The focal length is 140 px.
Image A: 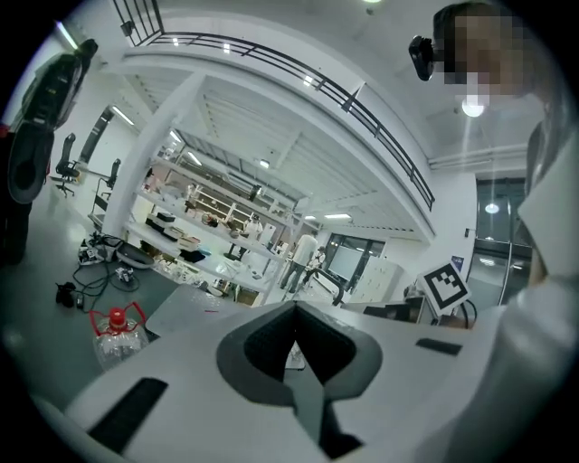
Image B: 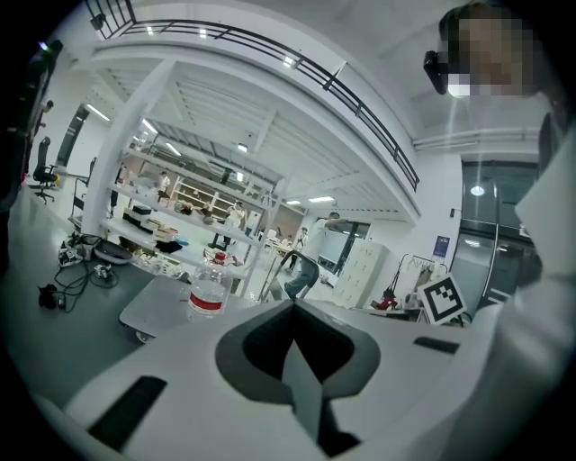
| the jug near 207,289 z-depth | 0.66 meters |
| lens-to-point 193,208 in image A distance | 1.33 meters |
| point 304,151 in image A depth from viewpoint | 2.37 meters |
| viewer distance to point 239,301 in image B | 1.20 meters |
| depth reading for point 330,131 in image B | 1.46 meters |
